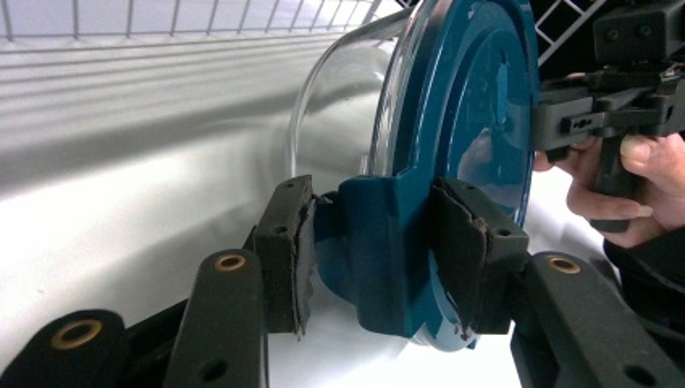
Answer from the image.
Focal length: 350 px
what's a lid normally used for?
It's used to cover and close a container.
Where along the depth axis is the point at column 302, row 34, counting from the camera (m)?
0.297 metres
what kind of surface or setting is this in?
It's over a smooth, shiny silver-grey surface with wire racks along the top edge.
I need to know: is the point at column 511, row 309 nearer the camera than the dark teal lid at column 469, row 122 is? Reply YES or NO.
YES
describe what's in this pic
A black gripper is clamped on the edge of a dark teal lid next to a clear, rounded container, with a hand holding another black gripper device at the right, all over a shiny silver-grey surface.
